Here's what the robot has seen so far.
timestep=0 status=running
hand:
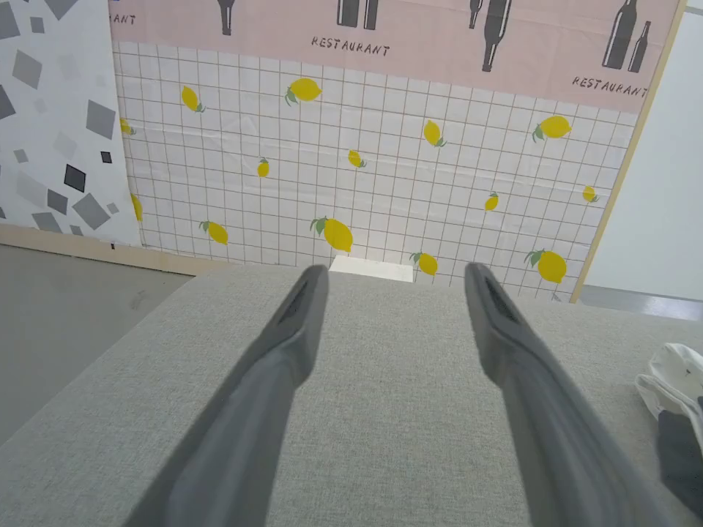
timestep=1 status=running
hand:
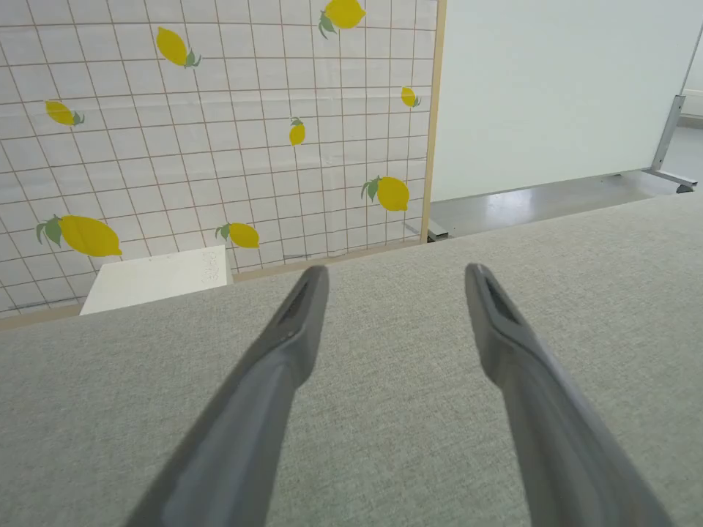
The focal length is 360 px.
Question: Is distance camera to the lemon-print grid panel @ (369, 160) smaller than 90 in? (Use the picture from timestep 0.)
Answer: yes

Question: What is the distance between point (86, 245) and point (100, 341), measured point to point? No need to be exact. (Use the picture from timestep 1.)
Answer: A string stretched from point (86, 245) to point (100, 341) would measure 22 in.

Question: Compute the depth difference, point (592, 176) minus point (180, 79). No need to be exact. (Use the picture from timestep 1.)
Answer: With point (180, 79) set to zero depth, point (592, 176) sits at 27 in.

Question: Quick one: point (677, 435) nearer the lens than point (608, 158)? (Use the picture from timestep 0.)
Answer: yes

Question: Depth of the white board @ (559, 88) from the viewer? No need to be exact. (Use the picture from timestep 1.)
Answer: The white board @ (559, 88) sits 41 in from the camera.

